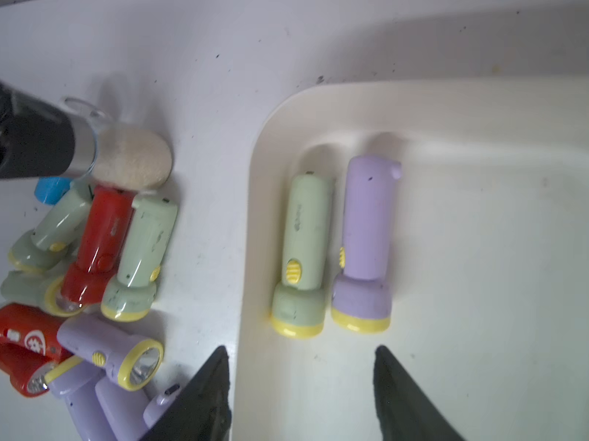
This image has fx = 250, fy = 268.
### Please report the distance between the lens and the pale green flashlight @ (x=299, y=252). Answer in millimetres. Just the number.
192

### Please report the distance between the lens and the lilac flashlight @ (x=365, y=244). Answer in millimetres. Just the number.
178

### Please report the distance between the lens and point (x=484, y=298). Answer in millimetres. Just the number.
190

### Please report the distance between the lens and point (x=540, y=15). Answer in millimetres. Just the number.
171

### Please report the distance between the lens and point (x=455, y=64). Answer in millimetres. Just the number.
189

